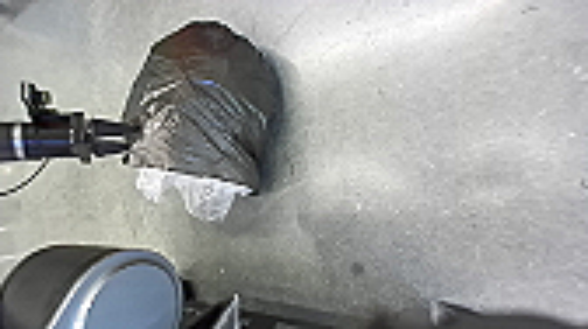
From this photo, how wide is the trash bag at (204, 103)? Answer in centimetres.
The span of the trash bag at (204, 103) from edge to edge is 22.9 centimetres.
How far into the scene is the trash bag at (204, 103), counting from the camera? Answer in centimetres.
The range from the camera to the trash bag at (204, 103) is 51.0 centimetres.
